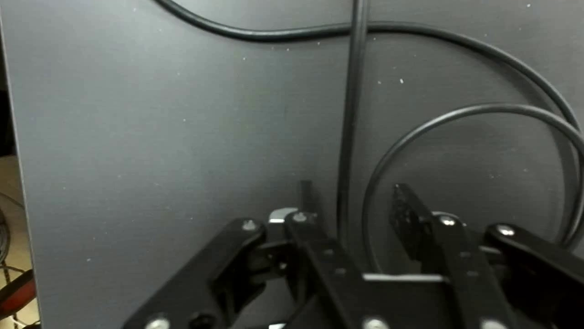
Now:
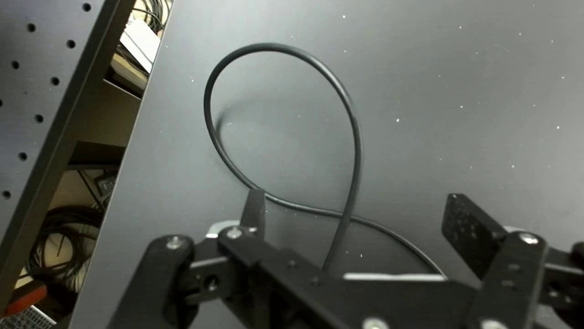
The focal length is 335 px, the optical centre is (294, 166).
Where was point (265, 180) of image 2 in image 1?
[225, 10]
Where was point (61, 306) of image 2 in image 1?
hidden
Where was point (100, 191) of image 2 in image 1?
hidden
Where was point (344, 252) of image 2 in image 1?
[375, 82]
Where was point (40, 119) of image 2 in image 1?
out of view
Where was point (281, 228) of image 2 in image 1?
[274, 76]
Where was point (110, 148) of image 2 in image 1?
hidden
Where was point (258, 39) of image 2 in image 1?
out of view
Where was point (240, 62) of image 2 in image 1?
out of view
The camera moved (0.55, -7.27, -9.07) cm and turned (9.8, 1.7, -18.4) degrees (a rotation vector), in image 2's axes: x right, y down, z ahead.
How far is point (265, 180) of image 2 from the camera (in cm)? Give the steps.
Same point in image 1: (225, 10)
Lens distortion: small
Without the rotation = (225, 10) rotated by (-9.8, -1.7, 18.4) degrees = (261, 60)
Disparity in y = 60 - 180 = -120 px
Pixels from centre = 60 - 166 = -106 px
Depth = (focal length * move down - pixels from centre * move ahead) / disparity = (335 * (-7.27) - (-106) * (-9.07)) / (-120) = (-2435.45 - 961.42) / (-120) = -3396.87 / (-120) = 28.3 cm
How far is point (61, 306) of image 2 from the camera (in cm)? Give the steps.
Same point in image 1: hidden, so can't triangulate
Depth ≈ 100.2 cm
